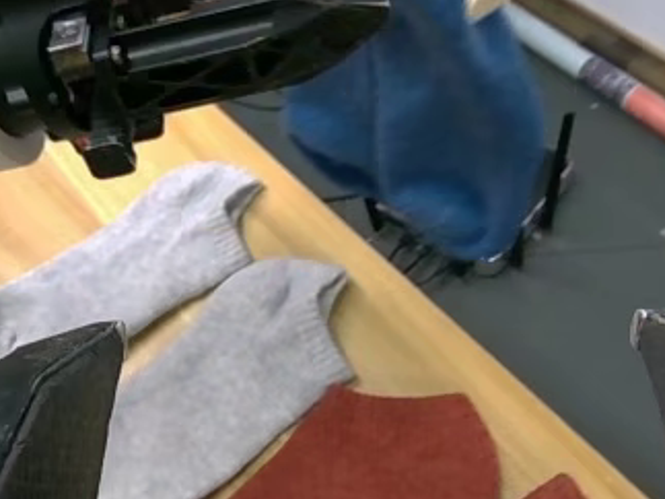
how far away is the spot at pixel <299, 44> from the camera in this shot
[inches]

around 8.3 inches

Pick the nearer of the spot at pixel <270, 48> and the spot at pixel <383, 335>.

the spot at pixel <270, 48>

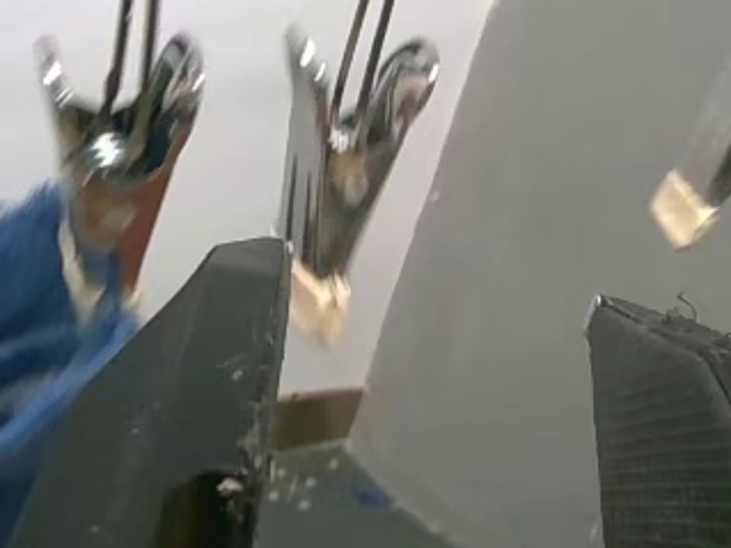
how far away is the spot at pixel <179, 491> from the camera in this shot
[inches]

around 2.6 inches

